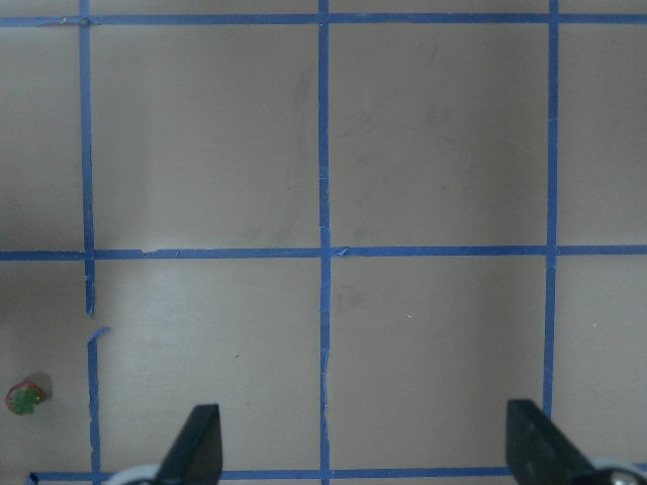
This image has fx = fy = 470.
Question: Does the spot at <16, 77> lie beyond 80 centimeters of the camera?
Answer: No

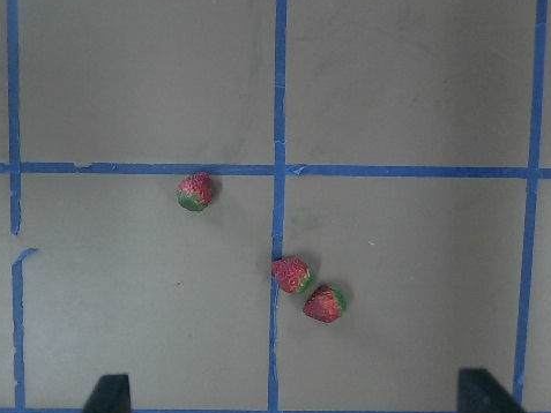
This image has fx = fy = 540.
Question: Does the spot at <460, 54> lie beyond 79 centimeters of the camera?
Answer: No

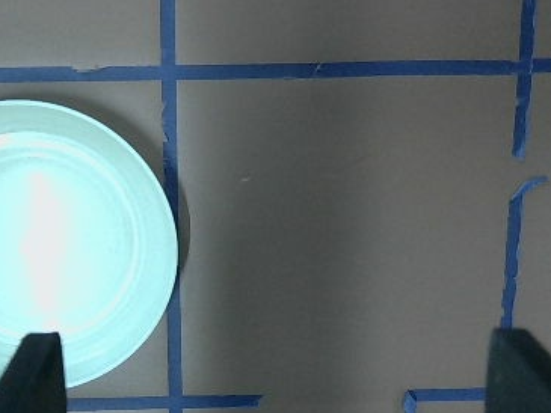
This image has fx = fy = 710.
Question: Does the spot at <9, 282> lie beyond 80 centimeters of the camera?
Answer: No

